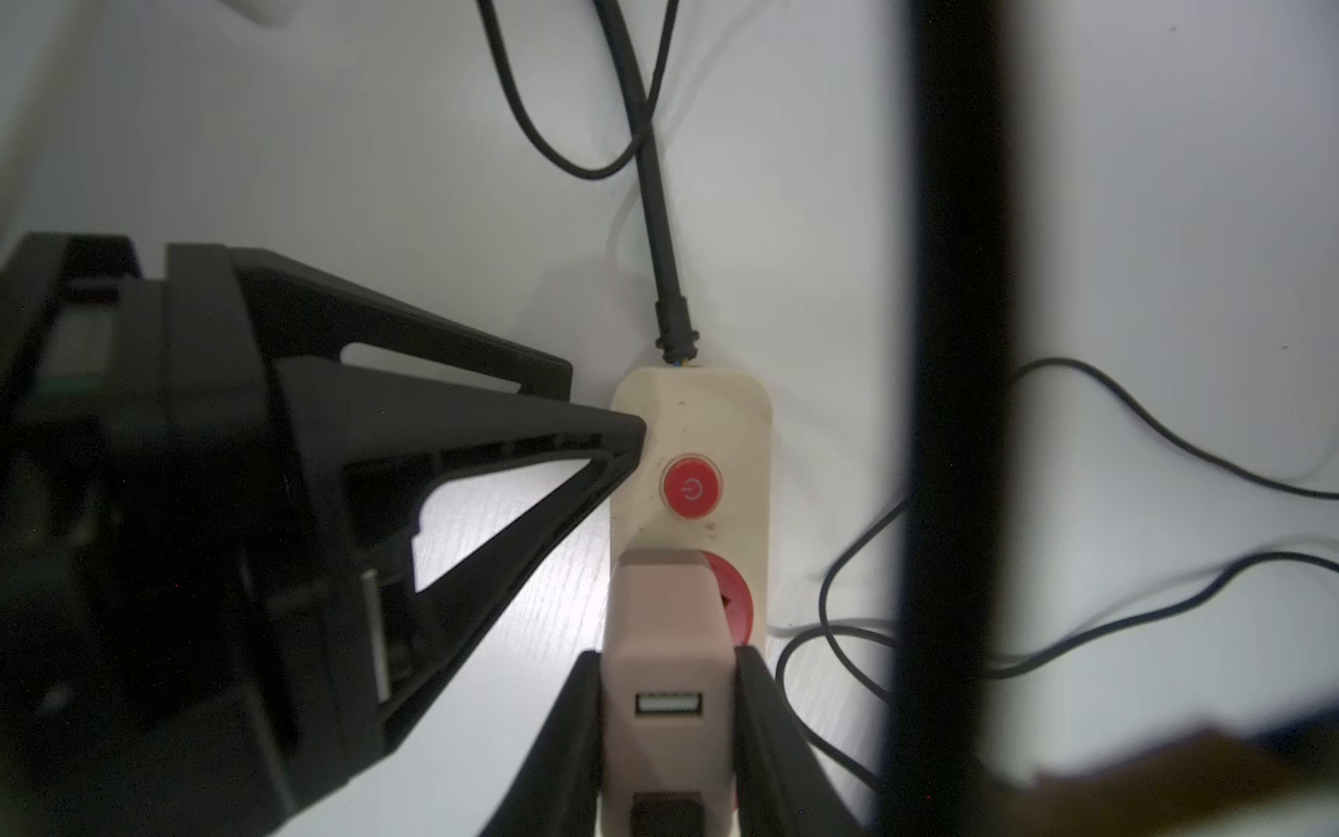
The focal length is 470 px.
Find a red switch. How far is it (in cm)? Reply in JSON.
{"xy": [690, 486], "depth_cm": 13.6}
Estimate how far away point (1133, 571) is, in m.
0.179
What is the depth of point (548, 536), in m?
0.115
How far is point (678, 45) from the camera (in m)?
0.153
